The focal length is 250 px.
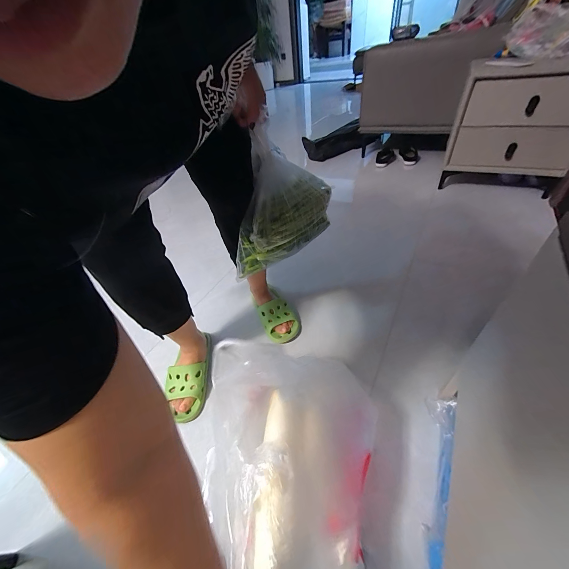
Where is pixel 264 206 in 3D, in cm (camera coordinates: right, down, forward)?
(-4.0, -15.6, 51.1)

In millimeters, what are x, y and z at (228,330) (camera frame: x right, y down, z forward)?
(-197, 159, 884)

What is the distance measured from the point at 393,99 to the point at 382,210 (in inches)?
26.25

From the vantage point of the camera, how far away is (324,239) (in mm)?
1712

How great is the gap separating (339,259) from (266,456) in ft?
4.397

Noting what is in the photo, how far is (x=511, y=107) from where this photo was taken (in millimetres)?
1002

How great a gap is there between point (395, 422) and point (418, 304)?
0.880 meters

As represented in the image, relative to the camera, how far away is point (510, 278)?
39.99 inches

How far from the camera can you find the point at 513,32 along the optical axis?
1026 millimetres

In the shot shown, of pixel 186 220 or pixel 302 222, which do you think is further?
pixel 186 220

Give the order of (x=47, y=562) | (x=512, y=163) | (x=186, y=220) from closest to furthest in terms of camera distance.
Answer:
(x=47, y=562), (x=186, y=220), (x=512, y=163)

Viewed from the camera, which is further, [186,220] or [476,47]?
[476,47]

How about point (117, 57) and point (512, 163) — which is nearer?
point (117, 57)

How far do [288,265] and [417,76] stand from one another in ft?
4.306

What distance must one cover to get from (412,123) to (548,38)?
644 millimetres

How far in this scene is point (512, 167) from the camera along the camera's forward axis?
1105mm

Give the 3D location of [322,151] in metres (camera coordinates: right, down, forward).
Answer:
(0.295, -1.026, 1.954)

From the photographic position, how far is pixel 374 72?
4.830 ft

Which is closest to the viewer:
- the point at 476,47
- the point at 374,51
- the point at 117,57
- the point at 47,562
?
the point at 117,57

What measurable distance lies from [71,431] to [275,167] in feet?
1.612

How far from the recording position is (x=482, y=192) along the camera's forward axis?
1.273 metres

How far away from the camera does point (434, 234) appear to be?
1.357 m

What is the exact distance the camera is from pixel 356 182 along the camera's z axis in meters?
1.707
